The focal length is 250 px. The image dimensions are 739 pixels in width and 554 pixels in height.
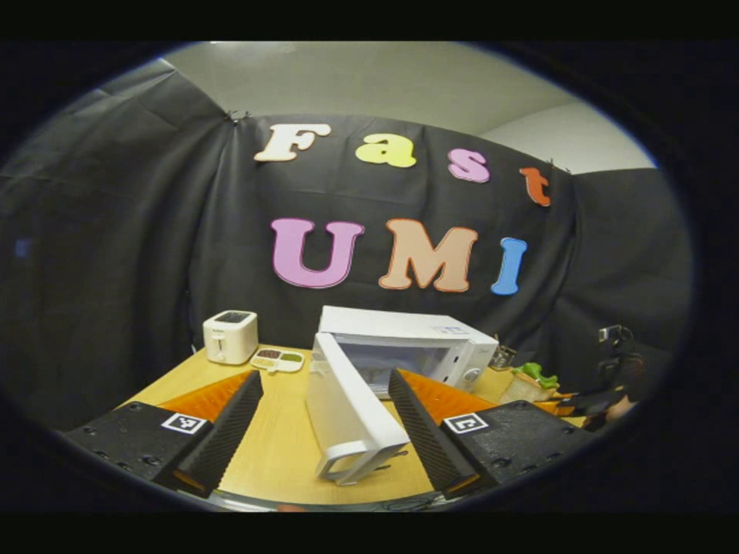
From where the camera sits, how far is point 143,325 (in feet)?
1.747

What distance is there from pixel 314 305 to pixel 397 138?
76.2cm

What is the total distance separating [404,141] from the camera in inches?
30.83

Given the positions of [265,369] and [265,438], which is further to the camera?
[265,369]

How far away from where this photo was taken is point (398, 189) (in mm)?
797

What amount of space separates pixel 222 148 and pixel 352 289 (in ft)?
2.647

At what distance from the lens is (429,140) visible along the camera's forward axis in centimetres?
79.8

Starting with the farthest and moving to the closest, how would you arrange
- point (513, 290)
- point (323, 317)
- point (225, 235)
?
1. point (513, 290)
2. point (225, 235)
3. point (323, 317)

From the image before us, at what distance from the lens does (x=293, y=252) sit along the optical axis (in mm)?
782

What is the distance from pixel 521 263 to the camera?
0.896 meters

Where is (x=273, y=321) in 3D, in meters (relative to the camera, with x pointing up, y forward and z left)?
(-0.180, 0.810, 0.337)

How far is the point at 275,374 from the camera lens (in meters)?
0.625

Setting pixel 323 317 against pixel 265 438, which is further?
pixel 323 317

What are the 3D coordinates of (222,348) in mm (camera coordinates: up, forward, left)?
(-234, 581, 414)

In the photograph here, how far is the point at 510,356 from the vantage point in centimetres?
78.2

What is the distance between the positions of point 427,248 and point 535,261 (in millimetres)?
541

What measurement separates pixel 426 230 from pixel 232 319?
0.725 metres

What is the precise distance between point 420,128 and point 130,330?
1.322 m

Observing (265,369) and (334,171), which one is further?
(334,171)

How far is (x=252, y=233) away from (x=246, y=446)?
0.726m

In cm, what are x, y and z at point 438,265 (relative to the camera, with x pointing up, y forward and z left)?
(4.5, 84.1, -24.4)

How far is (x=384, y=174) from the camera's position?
2.576ft

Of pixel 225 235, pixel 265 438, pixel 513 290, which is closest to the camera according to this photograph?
pixel 265 438
